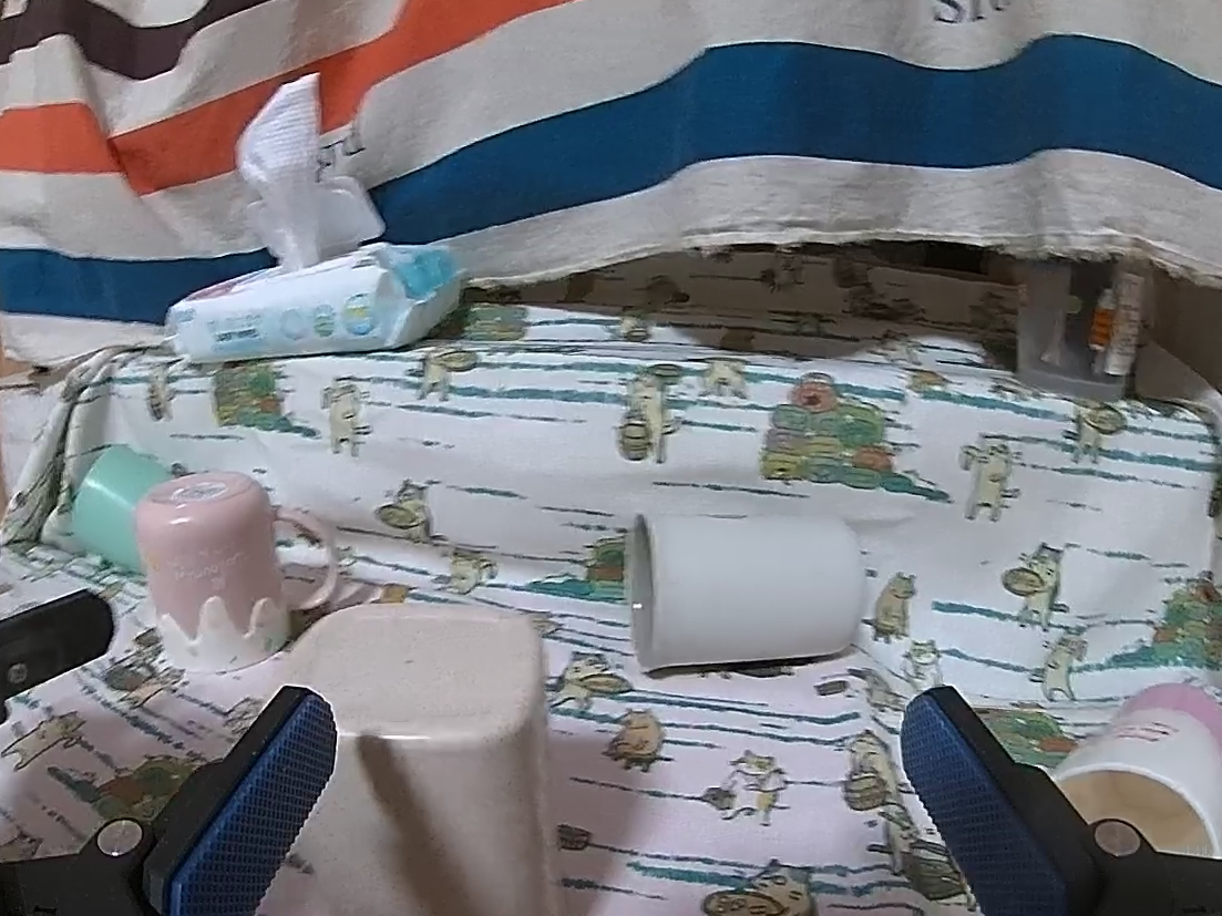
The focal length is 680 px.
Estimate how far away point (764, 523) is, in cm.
33.5
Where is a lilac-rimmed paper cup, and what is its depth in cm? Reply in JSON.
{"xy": [1149, 772], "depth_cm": 13.5}
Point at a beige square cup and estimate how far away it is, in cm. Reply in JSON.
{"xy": [445, 800], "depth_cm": 13.1}
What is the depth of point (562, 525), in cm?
40.0
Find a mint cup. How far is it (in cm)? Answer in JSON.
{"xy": [113, 495], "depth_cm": 40.1}
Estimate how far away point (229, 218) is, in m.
0.467
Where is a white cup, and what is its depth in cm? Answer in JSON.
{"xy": [745, 589], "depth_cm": 31.4}
